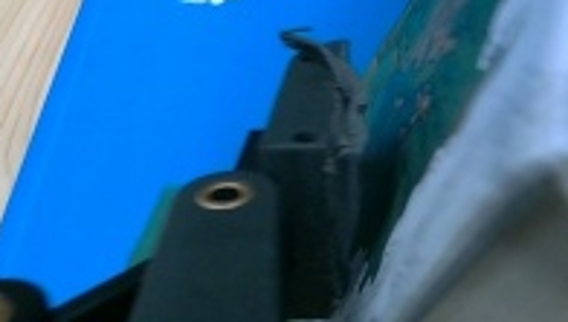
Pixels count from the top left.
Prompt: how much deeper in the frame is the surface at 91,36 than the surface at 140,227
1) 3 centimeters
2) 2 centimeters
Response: 1

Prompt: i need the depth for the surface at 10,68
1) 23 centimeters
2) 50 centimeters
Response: 1

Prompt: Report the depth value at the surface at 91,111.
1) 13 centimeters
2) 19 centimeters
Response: 2

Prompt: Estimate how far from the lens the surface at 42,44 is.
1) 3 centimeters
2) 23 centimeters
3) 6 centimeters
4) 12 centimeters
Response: 2

